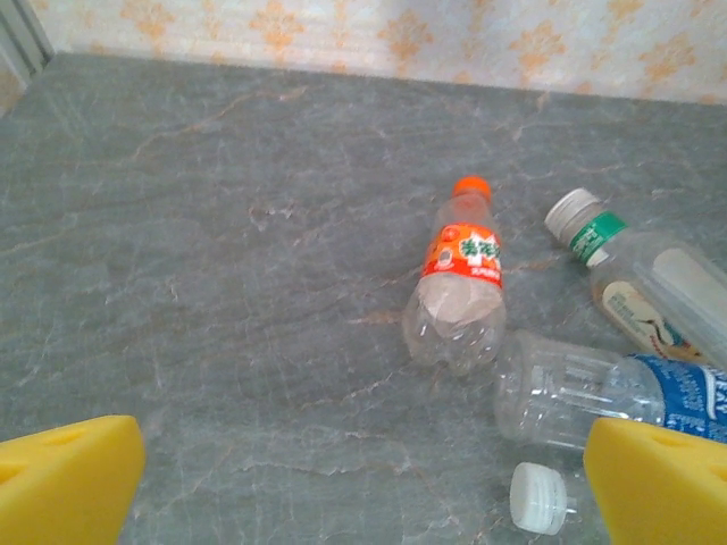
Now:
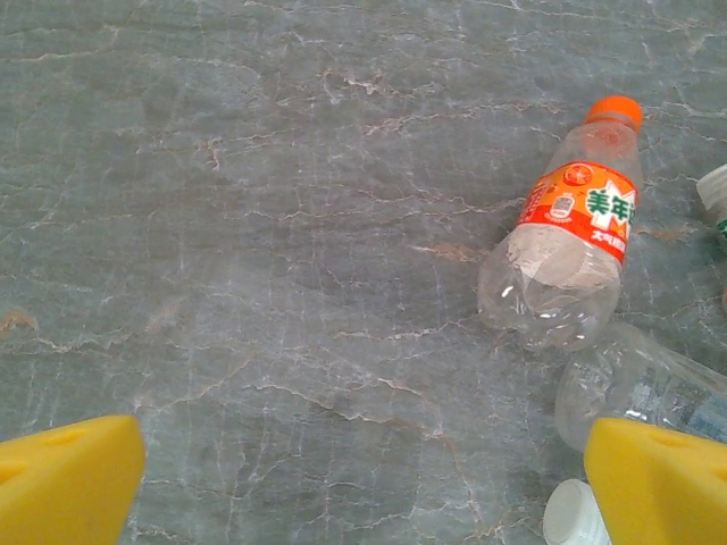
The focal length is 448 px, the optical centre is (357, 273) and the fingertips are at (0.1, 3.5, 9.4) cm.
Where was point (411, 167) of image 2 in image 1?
[333, 262]
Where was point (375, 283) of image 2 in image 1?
[325, 357]
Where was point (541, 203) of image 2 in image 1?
[430, 260]
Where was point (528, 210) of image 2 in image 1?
[423, 267]
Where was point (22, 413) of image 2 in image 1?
out of view
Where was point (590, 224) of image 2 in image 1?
[467, 264]
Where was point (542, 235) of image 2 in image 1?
[436, 281]
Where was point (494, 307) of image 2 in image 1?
[420, 346]
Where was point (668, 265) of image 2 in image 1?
[548, 286]
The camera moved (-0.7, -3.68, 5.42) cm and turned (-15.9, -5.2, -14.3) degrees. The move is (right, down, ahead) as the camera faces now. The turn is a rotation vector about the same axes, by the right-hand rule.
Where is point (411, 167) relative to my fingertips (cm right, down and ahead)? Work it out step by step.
In image 1: (333, 262)
Lens distortion: small
Corrected for the turn = (333, 262) rotated by (15.9, 5.2, 14.3) degrees = (393, 134)
Parallax in y = 134 − 167 = -33 px
Pixels from centre = 134 − 273 = -139 px
Depth = (focal length × move down − pixels from centre × move ahead) / parallax = (448 × (-3.68) − (-139) × 5.42) / (-33) = (-1648.64 − (-753.38)) / (-33) = -895.26 / (-33) = 27.1 cm
Right of the camera = (x − centre x) × depth / focal length = (411 − 357) × 27.1 / 448 = 3.3 cm
Down from the camera = (y − centre y) × depth / focal length = (167 − 273) × 27.1 / 448 = -6.4 cm
From the fingertips = (right, down, depth) − fingertips = (3.3, -6.4, 27.1) − (0.1, 3.5, 9.4) = (3.2, -9.9, 17.7) cm
Would the fingertips close on that exact spot? no
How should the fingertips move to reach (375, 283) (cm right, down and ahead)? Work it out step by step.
In image 1: (325, 357)
Lens distortion: small
Corrected for the turn = (325, 357) rotated by (15.9, 5.2, 14.3) degrees = (362, 227)
Parallax in y = 227 − 283 = -56 px
Pixels from centre = 227 − 273 = -46 px
Depth = (focal length × move down − pixels from centre × move ahead) / parallax = (448 × (-3.68) − (-46) × 5.42) / (-56) = (-1648.64 − (-249.32)) / (-56) = -1399.32 / (-56) = 25.0 cm
Right of the camera = (x − centre x) × depth / focal length = (375 − 357) × 25.0 / 448 = 1.0 cm
Down from the camera = (y − centre y) × depth / focal length = (283 − 273) × 25.0 / 448 = 0.6 cm
From the fingertips = (right, down, depth) − fingertips = (1.0, 0.6, 25.0) − (0.1, 3.5, 9.4) = (0.9, -2.9, 15.6) cm
Would the fingertips close on that exact spot? no
